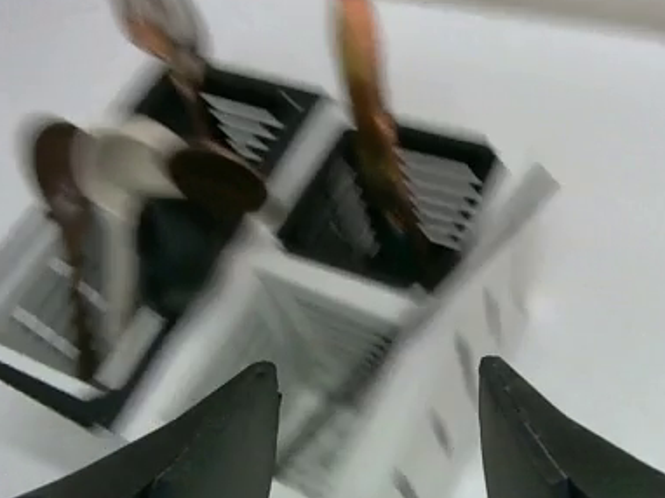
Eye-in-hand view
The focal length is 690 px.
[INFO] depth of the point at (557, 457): 85 mm.
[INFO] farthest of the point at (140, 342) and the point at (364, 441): The point at (140, 342).
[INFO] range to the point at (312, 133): 334 mm.
